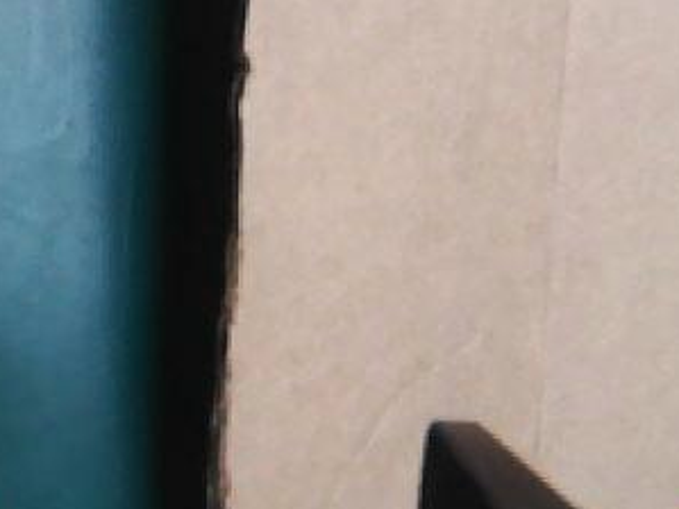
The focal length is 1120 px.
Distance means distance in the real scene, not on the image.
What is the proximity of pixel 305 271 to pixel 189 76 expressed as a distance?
0.105 feet

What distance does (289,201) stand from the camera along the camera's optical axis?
15.4cm

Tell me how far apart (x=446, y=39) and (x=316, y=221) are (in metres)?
0.04

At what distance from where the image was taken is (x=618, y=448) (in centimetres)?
25.6

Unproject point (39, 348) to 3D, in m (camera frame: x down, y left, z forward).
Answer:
(0.012, 0.038, 0.139)

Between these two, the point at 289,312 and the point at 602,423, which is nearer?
the point at 289,312

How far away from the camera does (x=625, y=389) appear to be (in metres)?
0.25

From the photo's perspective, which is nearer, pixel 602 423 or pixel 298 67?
pixel 298 67

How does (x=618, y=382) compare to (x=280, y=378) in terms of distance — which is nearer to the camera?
(x=280, y=378)

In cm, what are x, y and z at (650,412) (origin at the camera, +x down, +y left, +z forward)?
(3.5, -6.8, 26.5)

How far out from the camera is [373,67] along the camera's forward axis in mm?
163

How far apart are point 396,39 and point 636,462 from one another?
137 mm

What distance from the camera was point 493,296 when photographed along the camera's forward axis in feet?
0.66

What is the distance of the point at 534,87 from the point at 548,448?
0.07 meters

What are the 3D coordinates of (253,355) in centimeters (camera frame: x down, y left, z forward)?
(1.4, 1.2, 15.4)

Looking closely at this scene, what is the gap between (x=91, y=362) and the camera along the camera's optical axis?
5.74 inches

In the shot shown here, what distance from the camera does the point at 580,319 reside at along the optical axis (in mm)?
232

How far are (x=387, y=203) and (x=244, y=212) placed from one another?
0.03m

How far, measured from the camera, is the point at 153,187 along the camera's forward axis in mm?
149

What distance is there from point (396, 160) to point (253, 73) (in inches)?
1.37

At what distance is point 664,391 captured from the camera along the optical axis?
0.883ft
